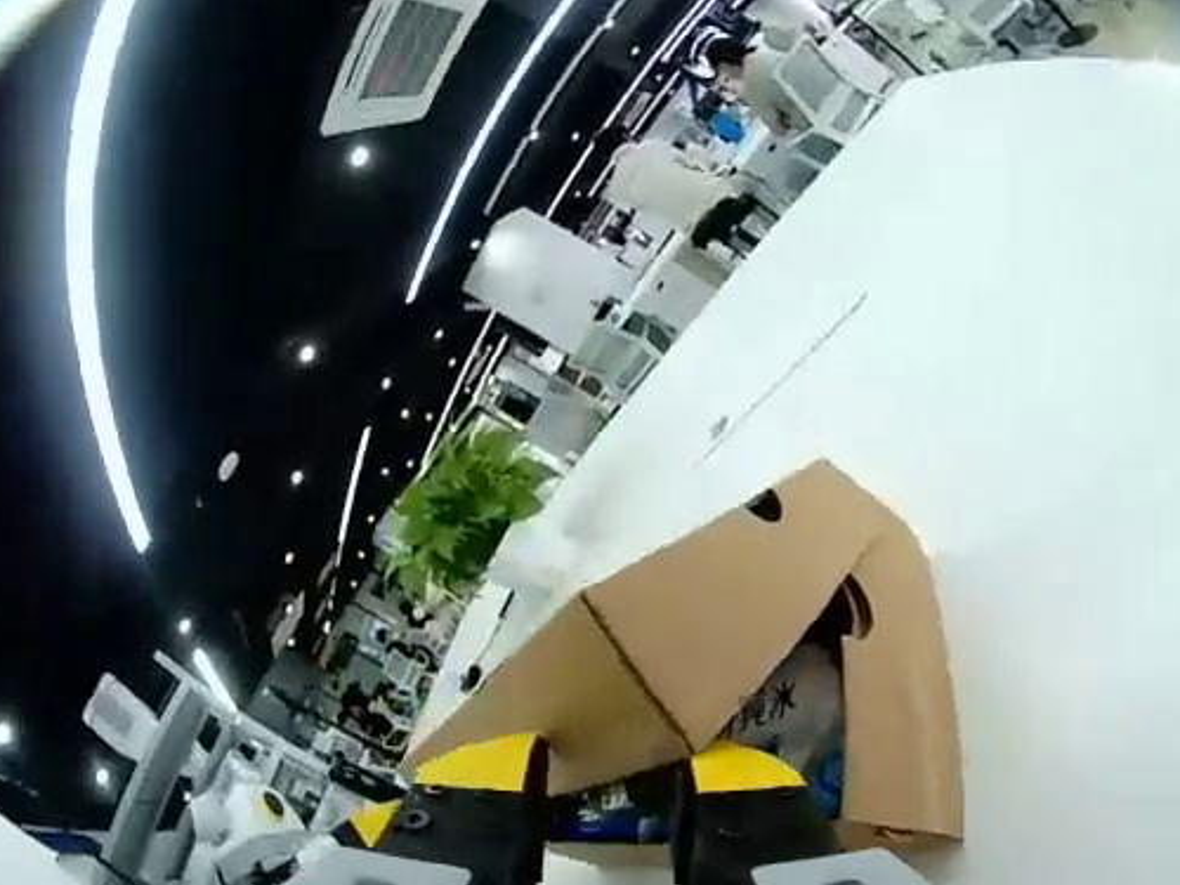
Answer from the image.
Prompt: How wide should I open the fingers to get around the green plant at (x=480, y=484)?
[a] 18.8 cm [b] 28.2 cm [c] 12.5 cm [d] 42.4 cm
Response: a

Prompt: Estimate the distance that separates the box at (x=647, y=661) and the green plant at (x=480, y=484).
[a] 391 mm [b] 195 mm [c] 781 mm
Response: c

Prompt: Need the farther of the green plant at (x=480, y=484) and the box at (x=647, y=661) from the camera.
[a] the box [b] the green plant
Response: b

